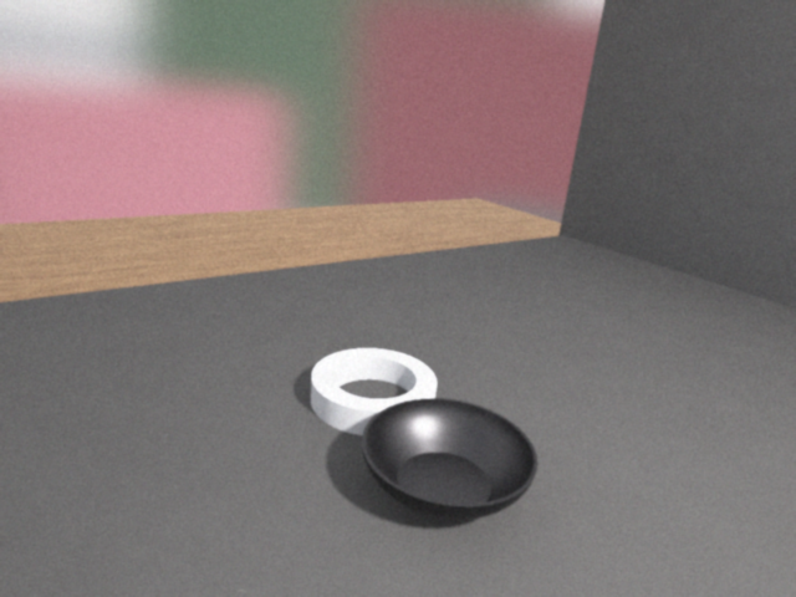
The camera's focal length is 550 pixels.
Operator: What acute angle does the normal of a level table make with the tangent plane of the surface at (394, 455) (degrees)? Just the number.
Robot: 52
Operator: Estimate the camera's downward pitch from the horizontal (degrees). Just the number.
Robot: 21
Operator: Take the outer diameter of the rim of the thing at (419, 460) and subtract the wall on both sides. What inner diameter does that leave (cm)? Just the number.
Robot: 12
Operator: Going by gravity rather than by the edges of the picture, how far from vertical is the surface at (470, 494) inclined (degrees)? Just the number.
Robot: 90
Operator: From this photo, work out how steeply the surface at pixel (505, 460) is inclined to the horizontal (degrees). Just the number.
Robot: 45
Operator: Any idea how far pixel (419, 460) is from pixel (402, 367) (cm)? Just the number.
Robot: 12
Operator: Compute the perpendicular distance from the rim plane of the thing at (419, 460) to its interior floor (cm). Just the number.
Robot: 3
